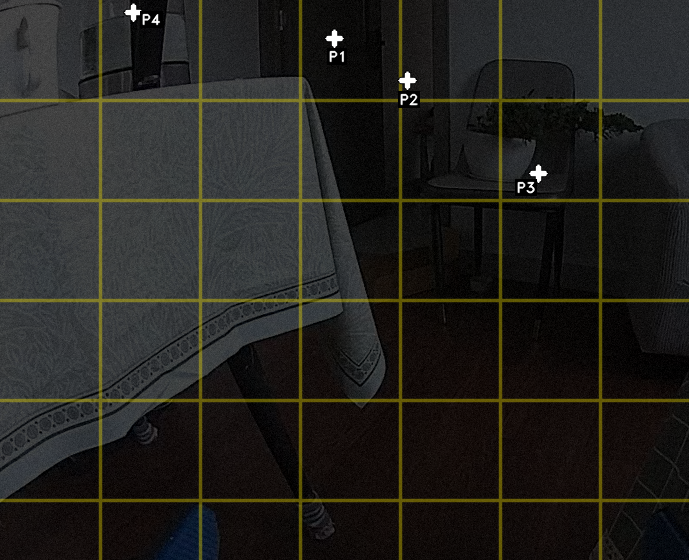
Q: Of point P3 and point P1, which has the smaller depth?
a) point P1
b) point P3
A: b)
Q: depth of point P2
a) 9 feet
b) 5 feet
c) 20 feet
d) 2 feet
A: a)
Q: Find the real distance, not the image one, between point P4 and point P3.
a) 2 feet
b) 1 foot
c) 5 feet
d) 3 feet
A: c)
